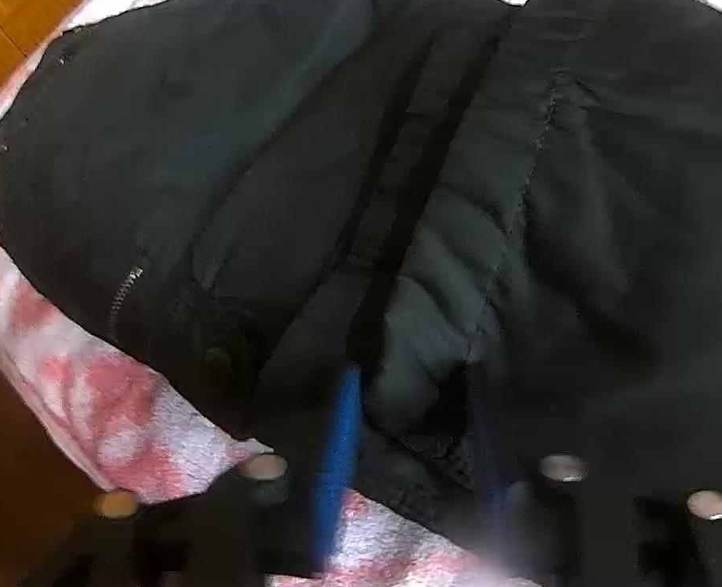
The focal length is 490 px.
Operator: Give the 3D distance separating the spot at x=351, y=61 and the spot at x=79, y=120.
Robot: 18 centimetres
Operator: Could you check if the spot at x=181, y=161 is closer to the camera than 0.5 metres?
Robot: yes
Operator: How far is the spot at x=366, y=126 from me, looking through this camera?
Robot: 19 centimetres
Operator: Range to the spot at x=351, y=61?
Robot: 22 centimetres
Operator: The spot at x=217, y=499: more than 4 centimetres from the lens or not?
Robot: yes
